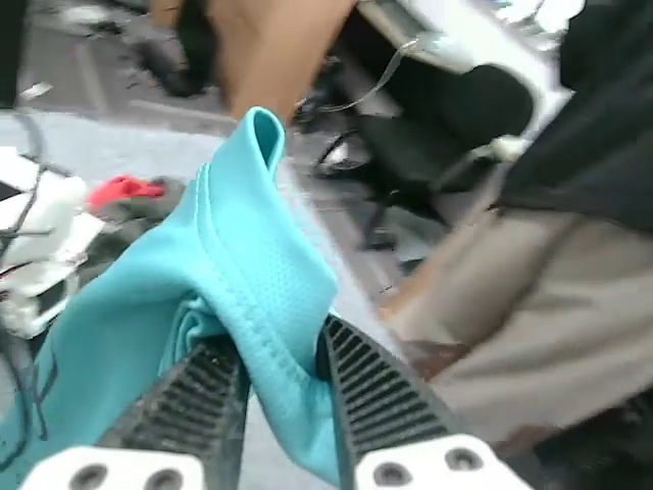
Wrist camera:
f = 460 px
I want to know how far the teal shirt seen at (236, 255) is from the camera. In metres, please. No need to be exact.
0.1m, roughly.
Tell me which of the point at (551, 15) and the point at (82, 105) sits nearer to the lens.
The point at (82, 105) sits closer.
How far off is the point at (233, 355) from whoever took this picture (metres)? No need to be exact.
I'd estimate 0.1m.
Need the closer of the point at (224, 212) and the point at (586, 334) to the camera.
the point at (224, 212)
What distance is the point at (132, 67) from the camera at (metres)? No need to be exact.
Estimated at 2.0m.
